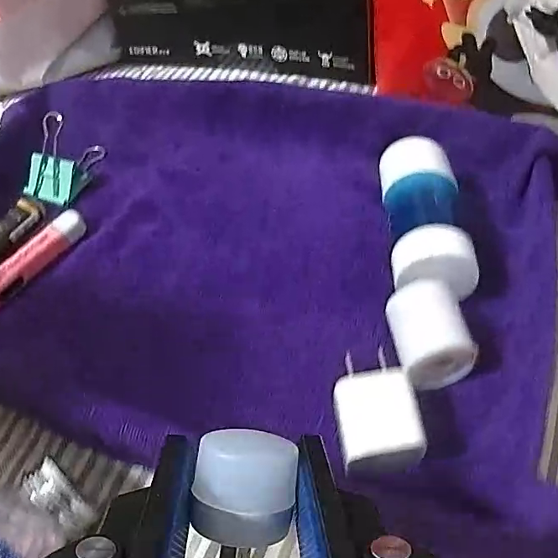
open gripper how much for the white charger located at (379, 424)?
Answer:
28 millimeters.
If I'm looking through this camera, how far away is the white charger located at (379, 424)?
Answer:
162 millimeters.
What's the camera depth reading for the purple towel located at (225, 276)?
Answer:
241 millimeters.
